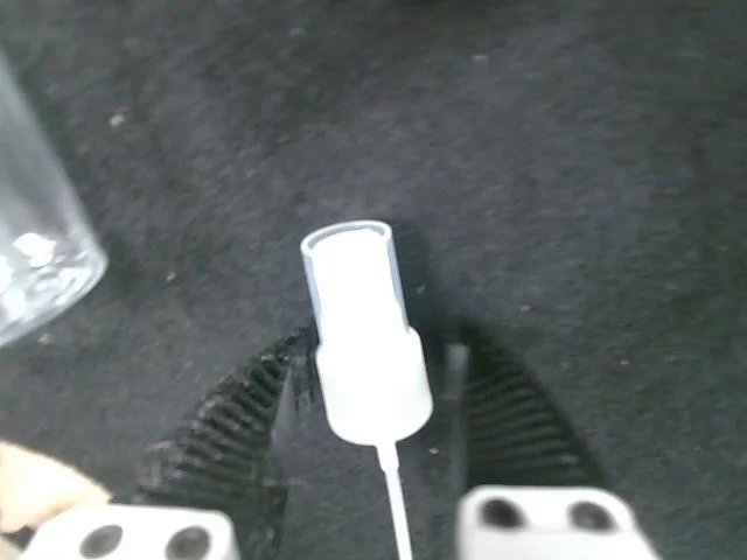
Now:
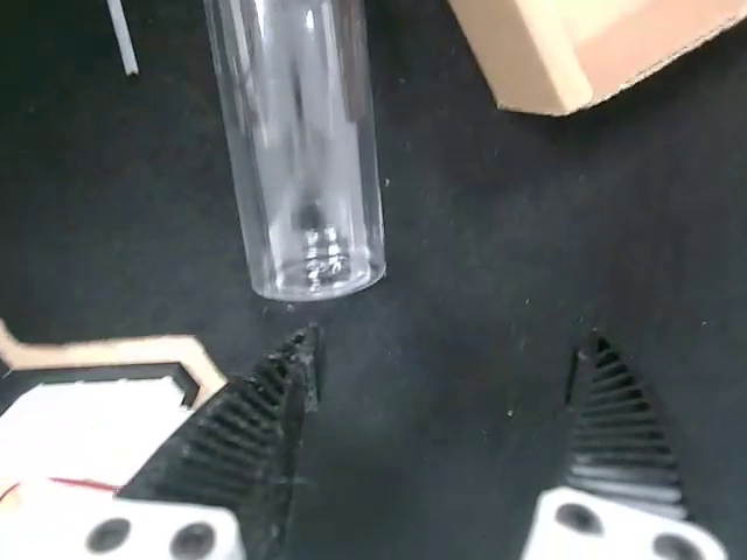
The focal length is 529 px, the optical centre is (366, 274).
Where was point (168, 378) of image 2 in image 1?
out of view
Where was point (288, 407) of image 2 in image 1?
on the gripper
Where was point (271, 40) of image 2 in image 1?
out of view
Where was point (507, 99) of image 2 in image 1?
out of view
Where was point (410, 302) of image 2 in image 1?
[234, 307]
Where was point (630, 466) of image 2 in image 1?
on the gripper
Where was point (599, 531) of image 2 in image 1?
on the gripper
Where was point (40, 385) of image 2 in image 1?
out of view
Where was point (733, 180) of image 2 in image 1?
out of view
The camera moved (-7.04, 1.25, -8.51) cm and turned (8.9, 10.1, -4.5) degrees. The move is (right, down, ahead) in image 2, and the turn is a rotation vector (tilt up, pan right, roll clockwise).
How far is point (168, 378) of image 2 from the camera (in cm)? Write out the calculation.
Same point in image 1: out of view, so can't triangulate
Depth ≈ 19.9 cm
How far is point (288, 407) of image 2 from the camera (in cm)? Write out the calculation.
Same point in image 1: it moves with the camera, so can't triangulate
Depth ≈ 10.6 cm
